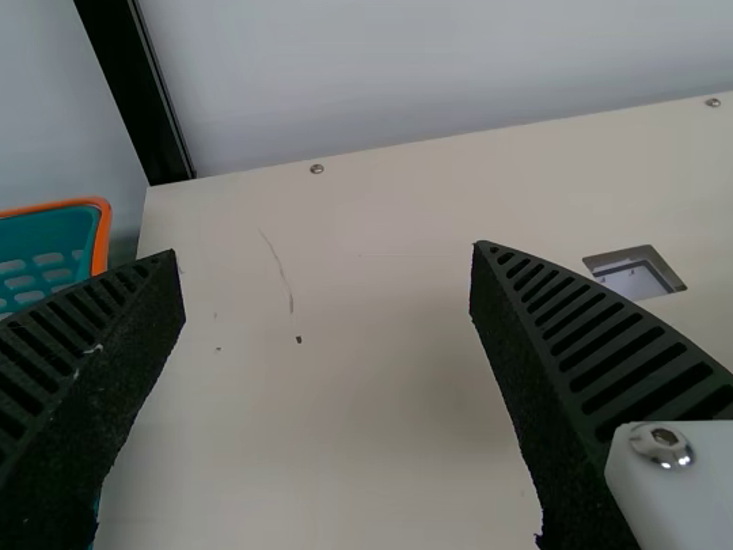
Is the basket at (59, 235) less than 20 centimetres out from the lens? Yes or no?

no

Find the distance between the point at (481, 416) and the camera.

33.4 centimetres

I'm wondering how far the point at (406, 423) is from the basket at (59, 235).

30.2 centimetres

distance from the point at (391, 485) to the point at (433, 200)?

24.2 centimetres

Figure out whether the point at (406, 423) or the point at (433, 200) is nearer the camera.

the point at (406, 423)

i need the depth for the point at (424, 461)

31.8 centimetres

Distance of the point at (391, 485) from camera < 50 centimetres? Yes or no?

yes

